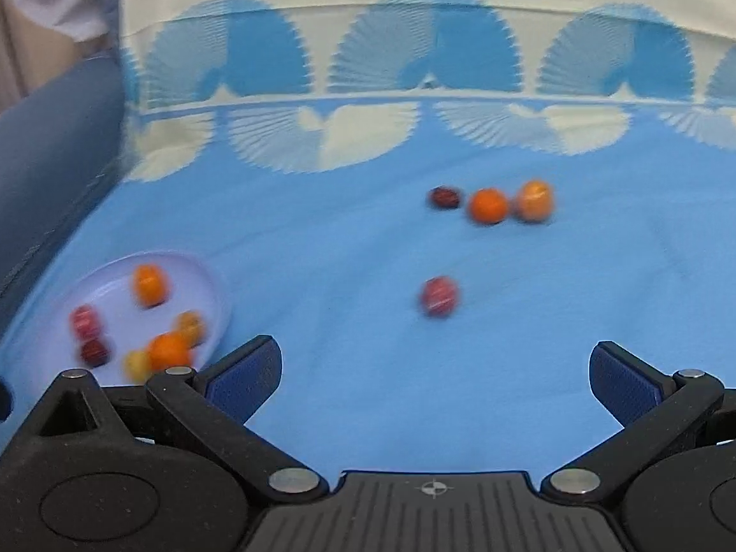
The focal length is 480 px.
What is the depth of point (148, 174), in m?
0.579
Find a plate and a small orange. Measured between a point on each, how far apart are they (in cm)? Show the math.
Plate: at (129, 327), depth ≈ 34.8 cm
Small orange: at (487, 207), depth ≈ 45.2 cm
Difference in the image plane ≈ 33.4 cm
Depth difference = 45.2 - 34.8 = 10.4 cm
Total distance = √(difference in the image plane² + depth difference²) = √(33.4² + 10.4²) = 35.0 cm
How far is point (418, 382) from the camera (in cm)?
31.6
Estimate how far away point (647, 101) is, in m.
0.683
